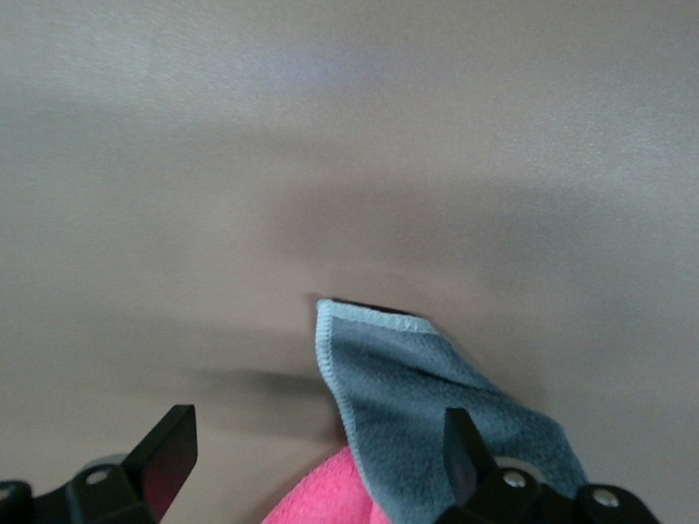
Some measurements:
Question: Determine, in the wrist camera frame, whether the TCP must shift up or down to point straight at the towel seen at <391, 371>.
Answer: up

Question: Say whether the arm needs to shift left or right to align with the towel seen at <391, 371>.
Answer: right

